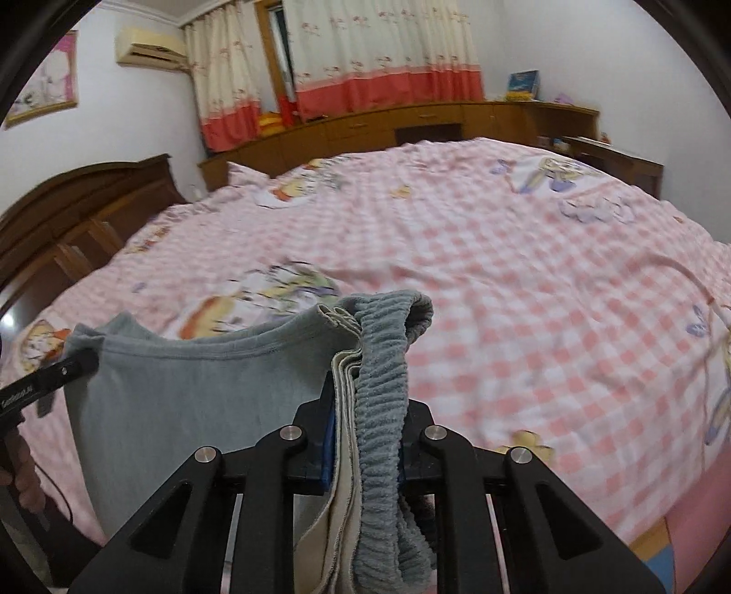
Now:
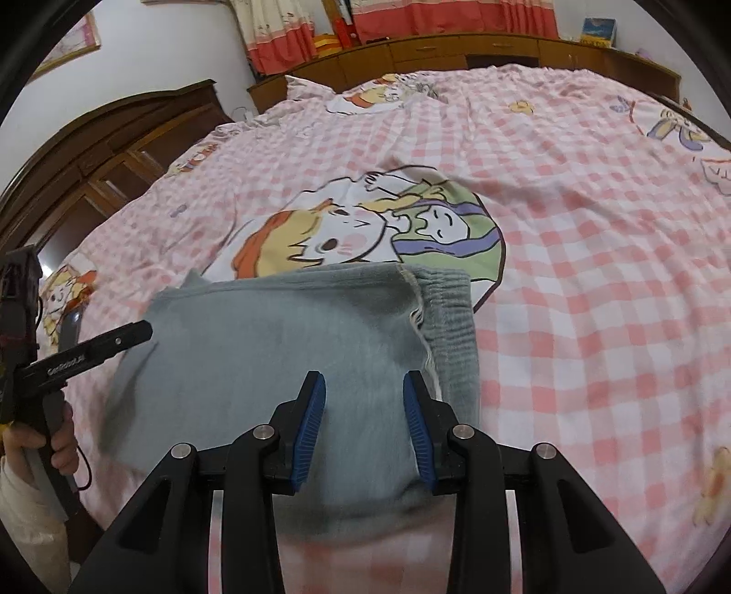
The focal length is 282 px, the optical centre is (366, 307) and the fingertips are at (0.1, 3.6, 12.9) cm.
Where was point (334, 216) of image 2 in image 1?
[242, 301]
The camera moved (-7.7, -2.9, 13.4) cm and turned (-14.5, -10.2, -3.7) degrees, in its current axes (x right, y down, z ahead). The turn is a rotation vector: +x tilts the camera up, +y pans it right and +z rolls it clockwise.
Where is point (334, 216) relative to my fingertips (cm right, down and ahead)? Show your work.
Match in image 1: (242, 301)
Lens distortion: too large to triangulate
Estimated depth ~ 26.0 cm
Right of the camera ~ -3.0 cm
Down from the camera ~ -8.7 cm
Offset = (right, down, depth) - fingertips = (-3.0, -8.7, 26.0) - (0.1, 3.6, 12.9) = (-3.1, -12.3, 13.1) cm
If I closed now, would that point be between the fingertips? no
